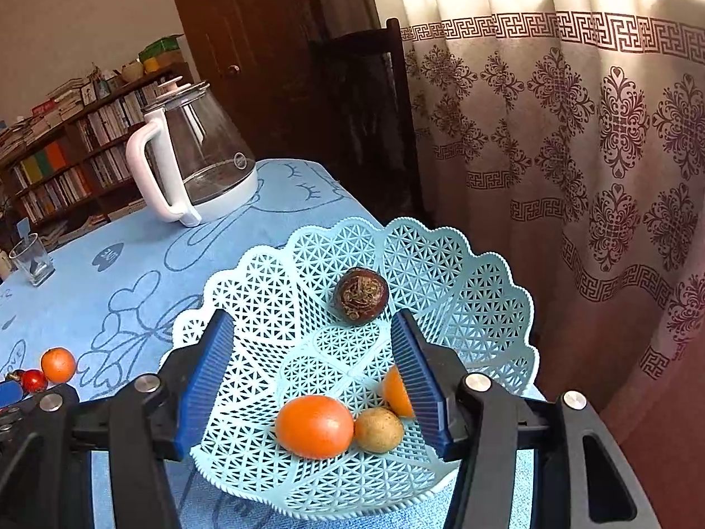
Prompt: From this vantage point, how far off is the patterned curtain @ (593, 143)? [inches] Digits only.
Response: 14.7

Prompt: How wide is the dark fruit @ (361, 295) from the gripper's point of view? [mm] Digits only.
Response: 39

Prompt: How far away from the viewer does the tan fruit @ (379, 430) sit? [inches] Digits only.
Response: 5.9

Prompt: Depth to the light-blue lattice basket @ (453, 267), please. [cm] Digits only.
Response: 22.4

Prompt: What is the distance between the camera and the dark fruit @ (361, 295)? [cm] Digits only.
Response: 23.6

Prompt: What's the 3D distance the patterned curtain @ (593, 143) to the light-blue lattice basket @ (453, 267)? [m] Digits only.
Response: 0.391

